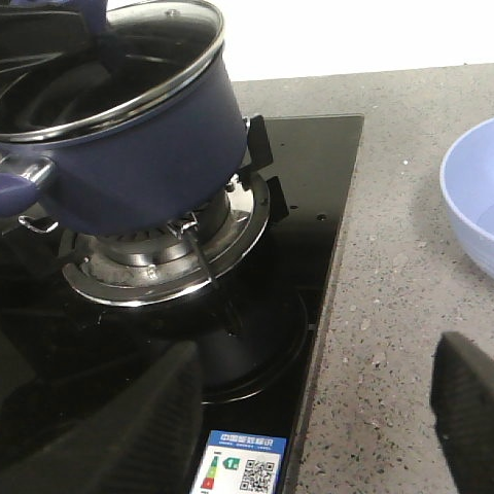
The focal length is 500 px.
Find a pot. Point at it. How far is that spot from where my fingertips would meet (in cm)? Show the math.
Where the fingertips would meet: at (321, 372), depth ≈ 11.7 cm
Pot: at (121, 133), depth ≈ 28.8 cm
Forward = object depth − fingertip depth = 28.8 − 11.7 = 17.1 cm
Right of the fingertips ≈ -11.2 cm
Down from the fingertips ≈ -9.0 cm
Total distance = √(forward² + right² + down²) = √(17.1² + (-11.2)² + (-9.0)²) = 22.3 cm
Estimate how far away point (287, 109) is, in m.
0.563
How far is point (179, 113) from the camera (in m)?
0.302
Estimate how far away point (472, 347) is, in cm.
10.6
